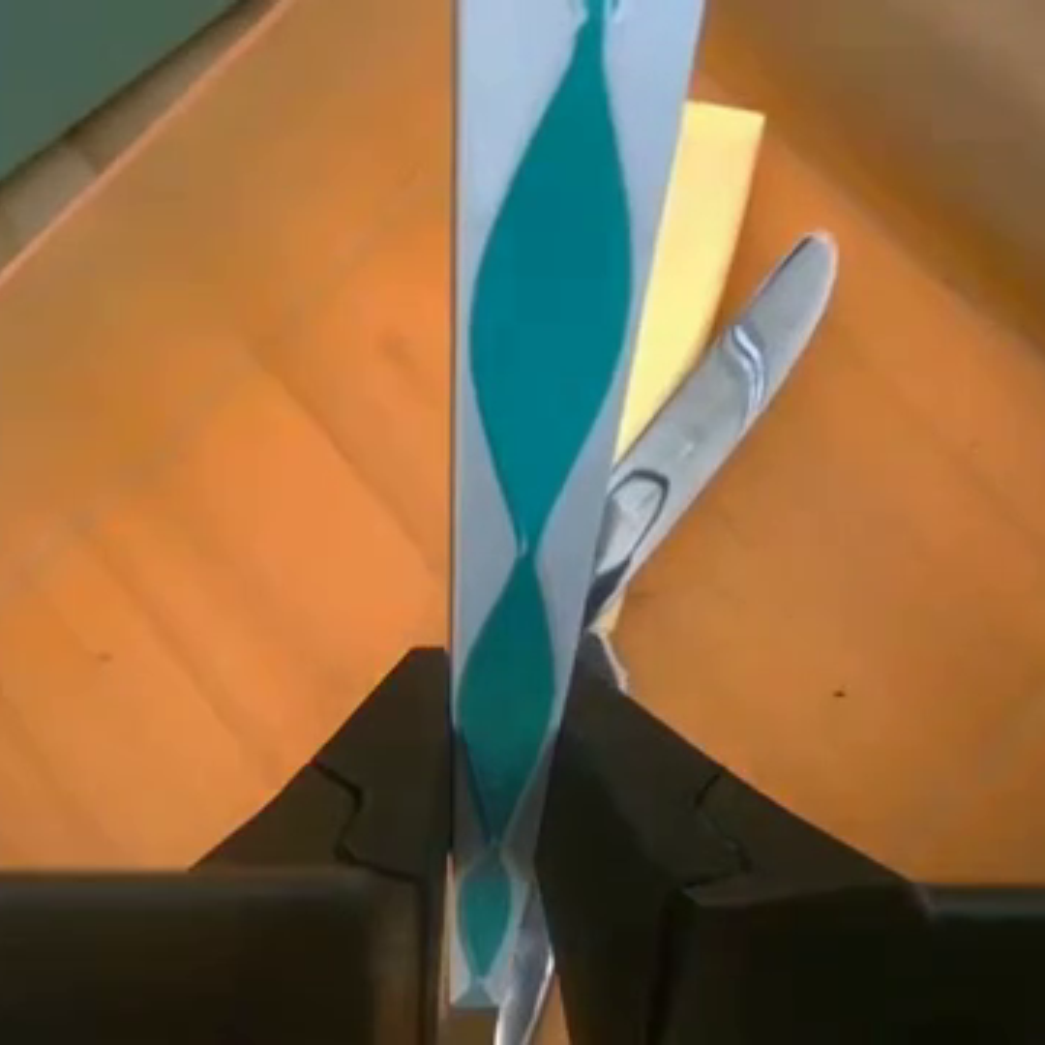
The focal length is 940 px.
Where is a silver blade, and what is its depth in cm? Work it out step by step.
Location: (706, 416)
Edges: (671, 399), (733, 446)
Span in the image = √((733 − 671)² + (446 − 399)²) = 78 px
True span ≈ 1.6 cm
Distance = focal length × true span / span in the image = 940 × 1.6 / 78 = 19.3 cm
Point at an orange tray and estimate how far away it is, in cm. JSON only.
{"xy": [985, 622], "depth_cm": 18.3}
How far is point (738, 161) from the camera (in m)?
0.189
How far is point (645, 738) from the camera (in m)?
0.081
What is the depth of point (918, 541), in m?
0.187
